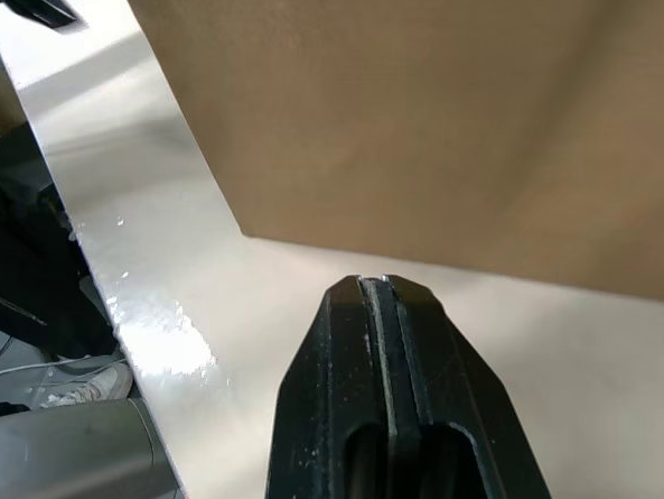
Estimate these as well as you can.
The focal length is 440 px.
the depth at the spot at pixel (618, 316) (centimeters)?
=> About 13.8 centimeters.
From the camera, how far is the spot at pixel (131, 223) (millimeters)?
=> About 226 millimeters.
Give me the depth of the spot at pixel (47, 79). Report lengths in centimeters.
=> About 36.3 centimeters.
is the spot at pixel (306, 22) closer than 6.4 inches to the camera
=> Yes.
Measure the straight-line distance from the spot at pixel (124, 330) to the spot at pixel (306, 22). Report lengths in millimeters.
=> About 146 millimeters.
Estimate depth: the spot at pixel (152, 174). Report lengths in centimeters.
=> About 24.9 centimeters.
